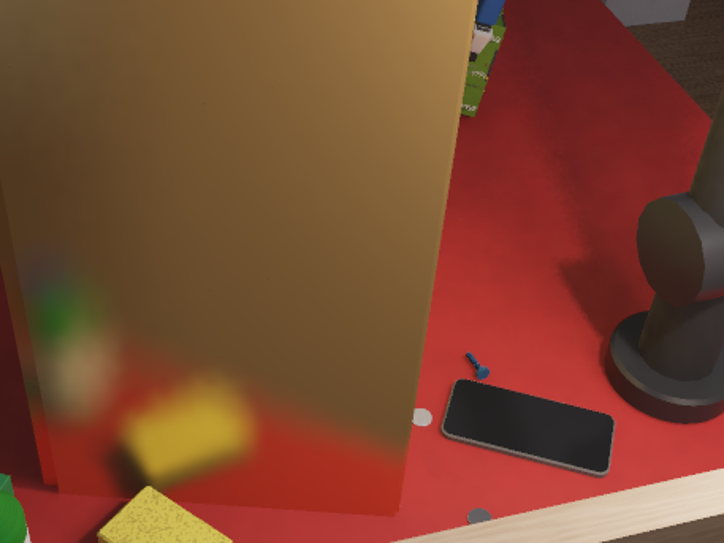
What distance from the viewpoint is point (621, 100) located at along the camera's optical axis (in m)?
1.510

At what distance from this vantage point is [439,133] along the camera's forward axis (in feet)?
2.291

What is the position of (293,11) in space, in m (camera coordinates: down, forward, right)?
(-0.153, 0.644, -0.040)

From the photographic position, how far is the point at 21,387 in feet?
3.461

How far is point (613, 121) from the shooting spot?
1.470 meters

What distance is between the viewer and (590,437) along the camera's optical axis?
104.7 cm

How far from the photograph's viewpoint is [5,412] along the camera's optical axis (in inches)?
40.58

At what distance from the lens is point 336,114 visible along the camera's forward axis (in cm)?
69.1

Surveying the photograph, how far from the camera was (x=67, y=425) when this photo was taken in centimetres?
90.4

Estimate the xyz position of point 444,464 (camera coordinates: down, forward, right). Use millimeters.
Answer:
(180, 1022, 77)

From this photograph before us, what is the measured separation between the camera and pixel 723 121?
90.6 cm

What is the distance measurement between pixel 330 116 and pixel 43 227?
0.223 m

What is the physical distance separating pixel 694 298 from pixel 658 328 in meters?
0.098

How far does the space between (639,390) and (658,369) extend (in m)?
0.030

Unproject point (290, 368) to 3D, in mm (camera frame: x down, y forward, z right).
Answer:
(75, 849, -55)

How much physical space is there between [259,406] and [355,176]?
0.245 m
